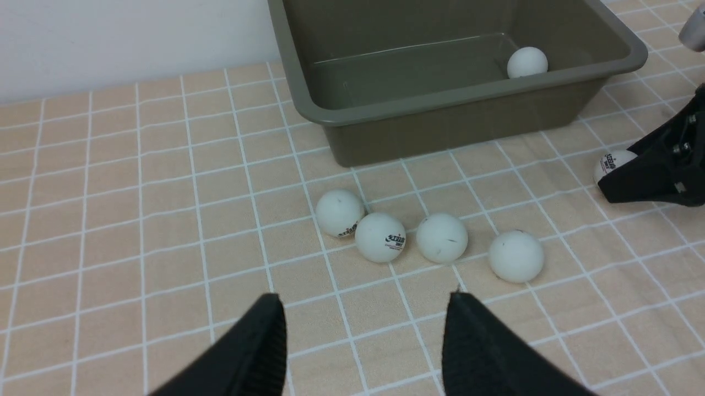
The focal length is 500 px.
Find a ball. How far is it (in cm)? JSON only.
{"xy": [442, 232], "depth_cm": 37.3}
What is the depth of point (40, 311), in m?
0.377
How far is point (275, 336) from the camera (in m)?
0.102
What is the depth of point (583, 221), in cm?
42.3
